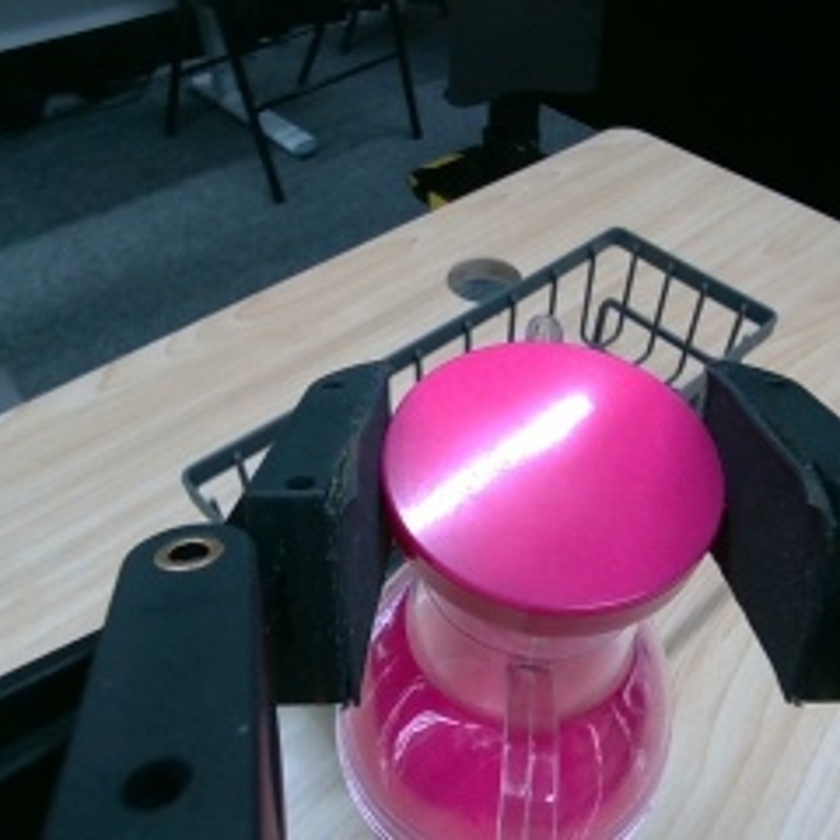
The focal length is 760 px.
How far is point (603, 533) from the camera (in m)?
0.08
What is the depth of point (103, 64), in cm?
204.4
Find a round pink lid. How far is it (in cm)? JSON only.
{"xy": [547, 460], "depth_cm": 8.8}
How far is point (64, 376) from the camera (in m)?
1.31
